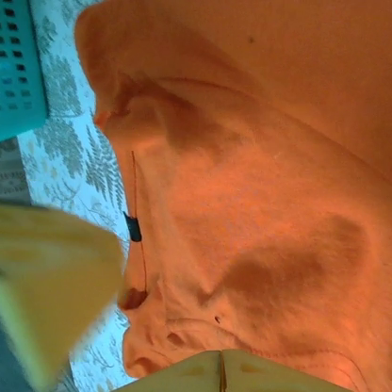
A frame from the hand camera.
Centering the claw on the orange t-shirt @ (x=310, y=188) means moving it three centimetres right and three centimetres up.
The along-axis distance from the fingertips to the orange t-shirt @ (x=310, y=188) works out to six centimetres.
